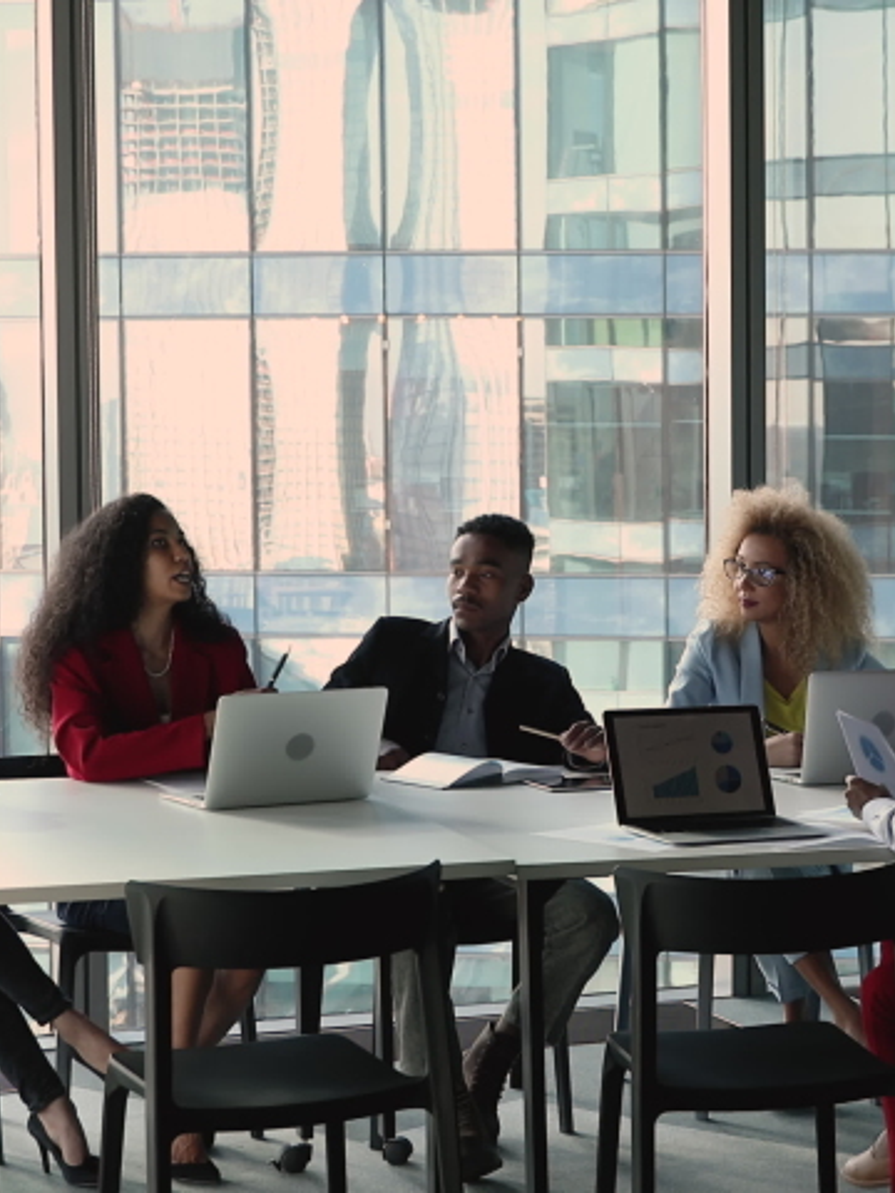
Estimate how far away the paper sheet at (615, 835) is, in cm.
323.0
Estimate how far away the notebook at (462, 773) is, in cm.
384.8
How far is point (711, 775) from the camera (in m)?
3.36
